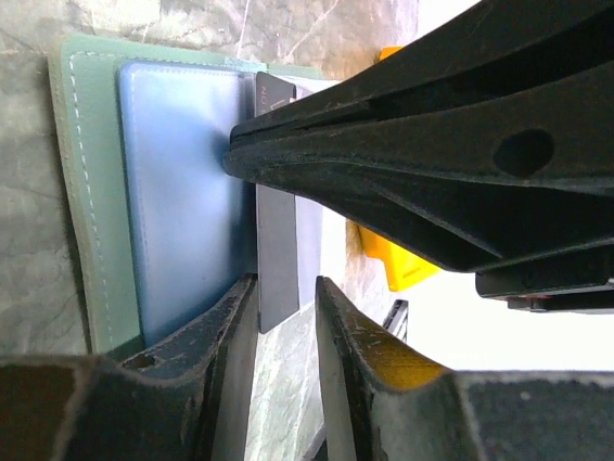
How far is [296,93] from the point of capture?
150mm

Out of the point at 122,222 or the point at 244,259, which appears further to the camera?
the point at 244,259

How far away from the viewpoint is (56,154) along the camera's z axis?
0.279ft

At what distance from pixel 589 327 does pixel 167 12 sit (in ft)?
2.101

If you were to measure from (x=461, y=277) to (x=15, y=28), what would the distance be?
2.022 feet

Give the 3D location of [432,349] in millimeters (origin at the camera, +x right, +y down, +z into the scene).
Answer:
(191, 182, 652)

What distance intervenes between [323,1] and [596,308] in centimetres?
19.2

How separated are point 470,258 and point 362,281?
238mm

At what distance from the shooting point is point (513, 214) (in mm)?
107

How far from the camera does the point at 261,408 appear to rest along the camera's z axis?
18.8 centimetres

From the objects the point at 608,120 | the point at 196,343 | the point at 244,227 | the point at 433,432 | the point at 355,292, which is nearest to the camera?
the point at 433,432

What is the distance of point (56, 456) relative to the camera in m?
0.028

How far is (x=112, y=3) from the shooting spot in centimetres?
9.5

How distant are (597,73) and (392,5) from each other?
0.372 m

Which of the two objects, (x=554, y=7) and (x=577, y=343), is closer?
(x=554, y=7)

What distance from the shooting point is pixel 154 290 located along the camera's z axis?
0.104m

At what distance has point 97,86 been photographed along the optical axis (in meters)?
0.084

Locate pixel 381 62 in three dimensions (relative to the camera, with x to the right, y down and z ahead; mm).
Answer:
(17, -38, 96)

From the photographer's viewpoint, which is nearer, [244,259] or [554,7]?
[554,7]

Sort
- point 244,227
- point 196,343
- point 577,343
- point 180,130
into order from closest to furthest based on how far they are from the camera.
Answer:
point 196,343
point 180,130
point 244,227
point 577,343

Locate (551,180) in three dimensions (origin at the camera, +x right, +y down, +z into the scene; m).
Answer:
(0.039, -0.008, 0.069)

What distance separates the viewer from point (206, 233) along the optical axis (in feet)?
0.400

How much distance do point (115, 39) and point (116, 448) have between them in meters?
0.082
